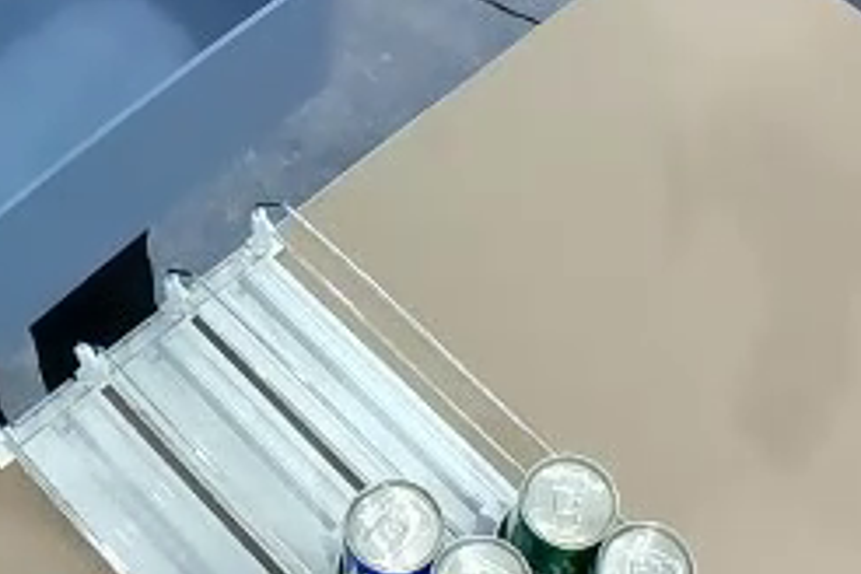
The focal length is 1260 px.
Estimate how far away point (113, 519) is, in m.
0.774
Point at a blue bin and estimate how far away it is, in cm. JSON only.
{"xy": [89, 12], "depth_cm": 67.3}
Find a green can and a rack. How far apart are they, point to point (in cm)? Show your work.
Green can: pixel (565, 512), depth ≈ 63.3 cm
Rack: pixel (208, 449), depth ≈ 79.5 cm
Offset across the image ≈ 19.8 cm
Depth offset = 79.5 − 63.3 = 16.2 cm
Distance = √(offset across the image² + depth offset²) = √(19.8² + 16.2²) = 25.6 cm
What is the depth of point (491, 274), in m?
0.852
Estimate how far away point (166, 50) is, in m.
0.667
